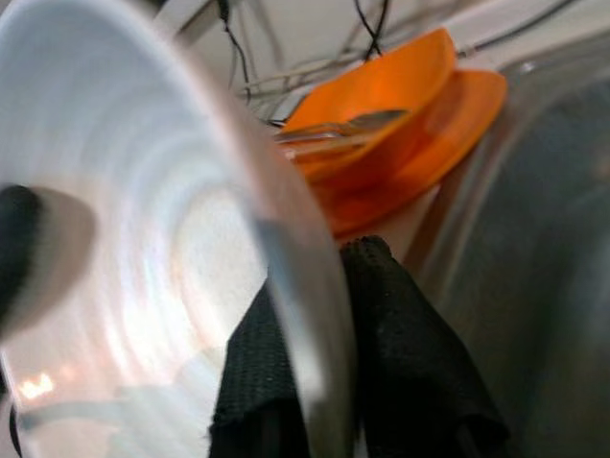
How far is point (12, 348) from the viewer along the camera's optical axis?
15.5 centimetres

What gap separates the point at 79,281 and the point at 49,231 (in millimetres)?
24

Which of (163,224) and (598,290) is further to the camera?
(598,290)

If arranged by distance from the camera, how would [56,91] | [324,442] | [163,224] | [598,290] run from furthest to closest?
[598,290], [163,224], [56,91], [324,442]

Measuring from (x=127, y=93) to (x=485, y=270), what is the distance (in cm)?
22.2

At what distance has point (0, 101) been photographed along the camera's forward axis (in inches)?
4.33

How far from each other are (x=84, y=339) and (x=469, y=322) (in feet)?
0.654

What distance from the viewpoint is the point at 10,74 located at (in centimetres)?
10.2

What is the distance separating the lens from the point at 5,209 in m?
0.131

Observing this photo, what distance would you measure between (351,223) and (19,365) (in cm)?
21.9

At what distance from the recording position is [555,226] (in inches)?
11.33

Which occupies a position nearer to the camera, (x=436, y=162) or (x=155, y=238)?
(x=155, y=238)

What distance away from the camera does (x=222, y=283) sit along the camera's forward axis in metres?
0.140

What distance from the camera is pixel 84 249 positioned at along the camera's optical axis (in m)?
0.150

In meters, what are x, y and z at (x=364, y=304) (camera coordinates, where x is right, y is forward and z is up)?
(0.010, 0.067, -0.013)

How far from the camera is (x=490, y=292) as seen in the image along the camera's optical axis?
24.2cm

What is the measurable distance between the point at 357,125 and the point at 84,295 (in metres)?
0.267

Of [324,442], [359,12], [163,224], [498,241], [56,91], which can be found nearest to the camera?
[324,442]

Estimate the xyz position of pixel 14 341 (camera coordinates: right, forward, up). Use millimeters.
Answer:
(-118, 155, -45)

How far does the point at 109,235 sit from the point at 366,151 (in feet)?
0.570

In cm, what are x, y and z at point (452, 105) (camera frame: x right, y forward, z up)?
(11.7, 30.6, 9.9)

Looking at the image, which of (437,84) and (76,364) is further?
(437,84)

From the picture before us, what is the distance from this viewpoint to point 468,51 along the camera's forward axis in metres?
0.385
